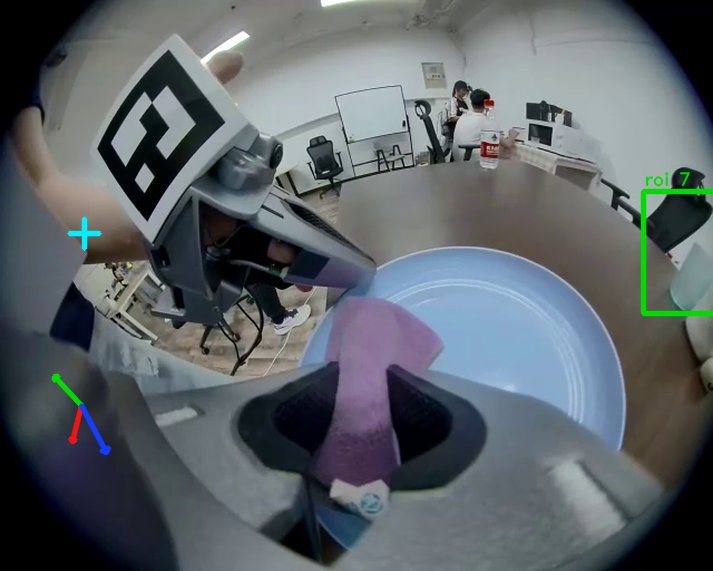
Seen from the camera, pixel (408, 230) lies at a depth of 26.6 cm.
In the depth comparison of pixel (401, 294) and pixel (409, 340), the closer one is pixel (409, 340).
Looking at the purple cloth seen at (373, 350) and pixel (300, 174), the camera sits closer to the purple cloth seen at (373, 350).
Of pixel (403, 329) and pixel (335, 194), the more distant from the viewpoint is pixel (335, 194).
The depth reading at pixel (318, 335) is 13.7 cm.
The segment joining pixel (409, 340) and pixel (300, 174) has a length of 414.4 cm.
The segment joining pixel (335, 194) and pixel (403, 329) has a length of 351.6 cm.
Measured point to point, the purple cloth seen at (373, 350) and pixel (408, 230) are 21.7 cm apart.
